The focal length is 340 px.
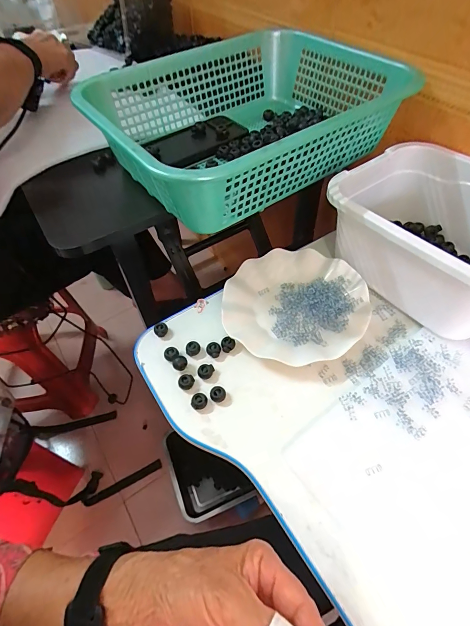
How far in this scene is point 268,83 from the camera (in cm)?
60.2

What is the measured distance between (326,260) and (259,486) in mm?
308

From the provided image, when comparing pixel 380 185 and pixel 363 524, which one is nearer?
pixel 363 524

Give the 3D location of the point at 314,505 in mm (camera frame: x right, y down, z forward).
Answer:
(75, 182, 323)

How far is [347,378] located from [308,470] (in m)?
0.116

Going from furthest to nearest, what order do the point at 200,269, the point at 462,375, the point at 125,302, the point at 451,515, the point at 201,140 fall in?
the point at 200,269 > the point at 125,302 > the point at 201,140 > the point at 462,375 > the point at 451,515

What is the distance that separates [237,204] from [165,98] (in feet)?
0.881

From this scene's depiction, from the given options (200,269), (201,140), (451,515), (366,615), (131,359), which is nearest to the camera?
(366,615)

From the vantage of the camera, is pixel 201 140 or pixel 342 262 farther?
pixel 201 140

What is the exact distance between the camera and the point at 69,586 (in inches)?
10.13

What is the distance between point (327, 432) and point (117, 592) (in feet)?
0.742

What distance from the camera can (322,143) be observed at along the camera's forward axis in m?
0.399

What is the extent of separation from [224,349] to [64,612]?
0.889ft

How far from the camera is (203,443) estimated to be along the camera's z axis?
0.361 meters

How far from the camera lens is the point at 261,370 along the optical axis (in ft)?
1.333

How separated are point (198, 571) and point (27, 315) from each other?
72.5 cm

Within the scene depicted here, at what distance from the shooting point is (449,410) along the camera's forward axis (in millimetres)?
361

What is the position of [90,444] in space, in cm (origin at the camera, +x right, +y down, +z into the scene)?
(-43.2, 39.4, 101.8)

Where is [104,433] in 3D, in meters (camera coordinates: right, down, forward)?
(-0.397, 0.367, 1.040)

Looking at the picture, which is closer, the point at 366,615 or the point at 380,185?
the point at 366,615

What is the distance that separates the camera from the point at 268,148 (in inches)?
13.18

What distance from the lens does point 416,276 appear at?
410 mm

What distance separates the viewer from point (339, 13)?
1.737 ft
